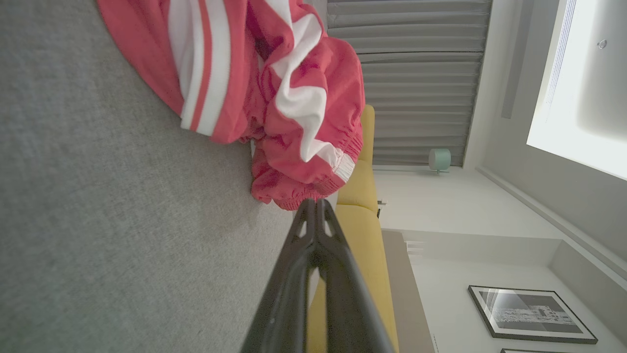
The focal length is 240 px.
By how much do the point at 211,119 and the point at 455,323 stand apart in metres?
1.889

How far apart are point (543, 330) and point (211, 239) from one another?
2.095 metres

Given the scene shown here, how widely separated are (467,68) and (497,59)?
1.157 feet

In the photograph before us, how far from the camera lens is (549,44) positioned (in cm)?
230.5

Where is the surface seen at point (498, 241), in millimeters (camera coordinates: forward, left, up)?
(1915, -1518, -445)

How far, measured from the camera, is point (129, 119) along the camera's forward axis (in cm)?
11.3

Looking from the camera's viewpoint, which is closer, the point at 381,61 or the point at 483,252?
the point at 483,252

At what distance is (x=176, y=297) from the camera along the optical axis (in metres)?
0.146

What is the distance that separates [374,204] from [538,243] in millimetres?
1385

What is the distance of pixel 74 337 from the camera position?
9.3cm

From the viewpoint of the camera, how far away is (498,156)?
10.231ft

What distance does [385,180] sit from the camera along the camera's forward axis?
3131mm

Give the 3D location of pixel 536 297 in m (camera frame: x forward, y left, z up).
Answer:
(1.619, -1.580, -0.783)

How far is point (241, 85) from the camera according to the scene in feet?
0.405

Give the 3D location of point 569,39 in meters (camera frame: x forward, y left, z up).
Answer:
(2.004, -2.321, 1.334)

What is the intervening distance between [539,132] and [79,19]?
3.349m

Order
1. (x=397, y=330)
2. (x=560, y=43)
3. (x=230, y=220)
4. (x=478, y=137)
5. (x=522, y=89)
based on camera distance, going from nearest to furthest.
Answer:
(x=230, y=220), (x=397, y=330), (x=560, y=43), (x=522, y=89), (x=478, y=137)

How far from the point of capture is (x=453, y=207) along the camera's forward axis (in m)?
2.396

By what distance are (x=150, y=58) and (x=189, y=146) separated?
54 mm

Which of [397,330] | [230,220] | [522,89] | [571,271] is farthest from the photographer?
[522,89]

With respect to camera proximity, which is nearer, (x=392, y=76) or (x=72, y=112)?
(x=72, y=112)

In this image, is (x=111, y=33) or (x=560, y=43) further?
(x=560, y=43)

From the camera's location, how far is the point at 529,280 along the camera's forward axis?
5.900ft
